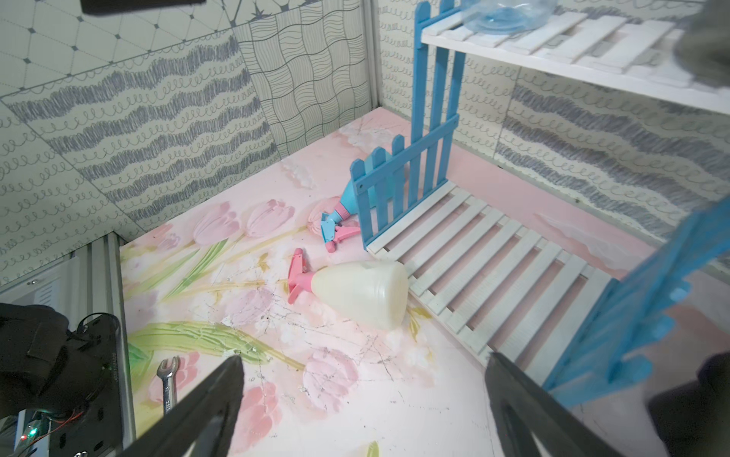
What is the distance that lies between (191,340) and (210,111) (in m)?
0.422

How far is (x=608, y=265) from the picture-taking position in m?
0.377

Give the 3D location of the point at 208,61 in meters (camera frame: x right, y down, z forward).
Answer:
(-0.297, -0.292, 0.494)

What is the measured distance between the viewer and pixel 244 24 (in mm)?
500

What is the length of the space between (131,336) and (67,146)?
32.6cm

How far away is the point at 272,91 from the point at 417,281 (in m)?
0.518

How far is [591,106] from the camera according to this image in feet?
1.286

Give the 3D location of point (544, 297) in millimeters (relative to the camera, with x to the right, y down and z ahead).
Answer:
(244, 92, 341)

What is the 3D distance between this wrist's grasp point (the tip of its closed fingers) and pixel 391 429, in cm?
25.8

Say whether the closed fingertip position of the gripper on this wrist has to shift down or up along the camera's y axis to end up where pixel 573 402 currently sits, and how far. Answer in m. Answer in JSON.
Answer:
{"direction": "down", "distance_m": 0.091}

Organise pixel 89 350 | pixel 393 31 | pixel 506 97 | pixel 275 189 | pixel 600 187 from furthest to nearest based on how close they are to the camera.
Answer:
pixel 393 31 > pixel 275 189 > pixel 506 97 > pixel 600 187 > pixel 89 350

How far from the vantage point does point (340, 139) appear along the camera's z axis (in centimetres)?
66.7

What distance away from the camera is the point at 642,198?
1.310 ft

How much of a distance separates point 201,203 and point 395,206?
43.8 centimetres

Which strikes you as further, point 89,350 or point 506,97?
point 506,97

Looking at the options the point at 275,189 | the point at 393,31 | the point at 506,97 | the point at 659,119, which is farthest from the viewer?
the point at 393,31

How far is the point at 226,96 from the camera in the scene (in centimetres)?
54.4

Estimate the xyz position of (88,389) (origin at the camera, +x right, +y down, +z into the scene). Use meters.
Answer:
(-0.354, 0.201, 0.330)

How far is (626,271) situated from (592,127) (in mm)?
211

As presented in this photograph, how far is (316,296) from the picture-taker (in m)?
0.401

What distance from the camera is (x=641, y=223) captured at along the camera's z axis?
0.416 m

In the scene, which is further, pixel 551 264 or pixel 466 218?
pixel 466 218

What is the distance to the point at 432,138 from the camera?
15.18 inches

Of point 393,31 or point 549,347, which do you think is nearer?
point 549,347

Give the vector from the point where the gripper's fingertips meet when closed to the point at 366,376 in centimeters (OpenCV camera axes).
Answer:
(0.6, 13.1, 22.9)

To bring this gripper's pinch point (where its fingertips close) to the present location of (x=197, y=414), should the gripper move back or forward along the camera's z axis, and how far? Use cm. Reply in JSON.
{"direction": "back", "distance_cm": 2.5}

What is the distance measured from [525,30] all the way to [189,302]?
548mm
